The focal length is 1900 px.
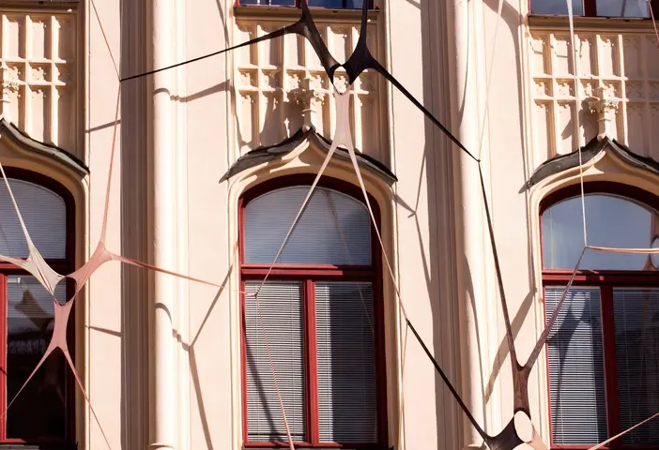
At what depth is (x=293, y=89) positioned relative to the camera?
1554 centimetres

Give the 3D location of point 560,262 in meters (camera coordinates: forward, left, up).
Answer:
(15.74, -1.92, -0.31)

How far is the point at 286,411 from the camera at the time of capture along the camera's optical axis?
15.1 m

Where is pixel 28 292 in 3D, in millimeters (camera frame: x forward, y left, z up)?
(15149, 2394, -534)

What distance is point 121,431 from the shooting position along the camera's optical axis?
48.3ft

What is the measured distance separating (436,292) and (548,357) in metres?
1.09

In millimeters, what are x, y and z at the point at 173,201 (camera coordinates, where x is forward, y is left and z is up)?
(15131, 1244, 191)

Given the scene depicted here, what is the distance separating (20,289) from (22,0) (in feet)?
7.78

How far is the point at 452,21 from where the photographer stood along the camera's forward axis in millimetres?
15729

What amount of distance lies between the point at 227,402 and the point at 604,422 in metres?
3.08

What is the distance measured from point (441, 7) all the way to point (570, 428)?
143 inches

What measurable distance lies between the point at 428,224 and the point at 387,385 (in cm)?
136

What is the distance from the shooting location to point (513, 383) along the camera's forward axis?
15.1m

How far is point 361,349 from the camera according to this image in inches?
604

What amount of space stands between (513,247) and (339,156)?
1.60m

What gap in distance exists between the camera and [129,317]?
15.0m

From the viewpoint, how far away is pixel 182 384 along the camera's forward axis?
48.7 ft

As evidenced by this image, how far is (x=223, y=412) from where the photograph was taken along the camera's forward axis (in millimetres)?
14864
